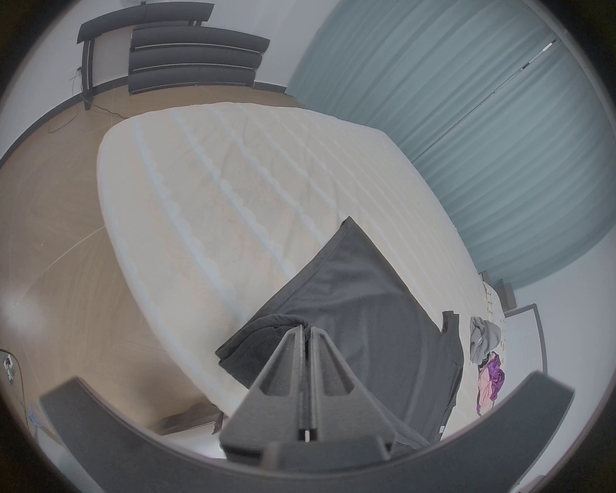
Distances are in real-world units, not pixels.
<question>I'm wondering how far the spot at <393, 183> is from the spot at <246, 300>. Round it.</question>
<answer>62 cm</answer>
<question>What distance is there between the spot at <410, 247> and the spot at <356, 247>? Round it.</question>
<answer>23 cm</answer>
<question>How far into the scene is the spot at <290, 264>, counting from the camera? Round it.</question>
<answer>22 cm</answer>
